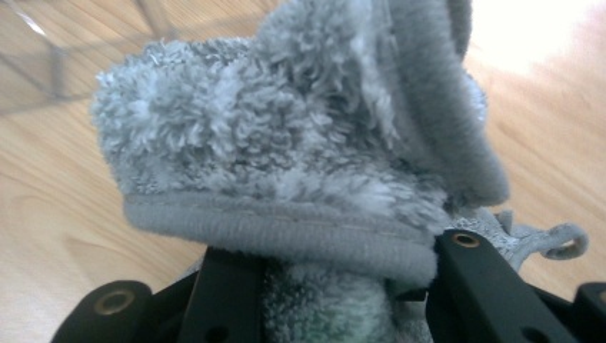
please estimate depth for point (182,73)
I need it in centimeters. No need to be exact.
7 cm
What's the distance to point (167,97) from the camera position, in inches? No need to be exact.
3 in
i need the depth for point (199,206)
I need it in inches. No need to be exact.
3 in
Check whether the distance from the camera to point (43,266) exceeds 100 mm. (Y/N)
Y
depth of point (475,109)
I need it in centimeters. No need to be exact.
6 cm
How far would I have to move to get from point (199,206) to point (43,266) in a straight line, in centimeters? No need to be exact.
17 cm
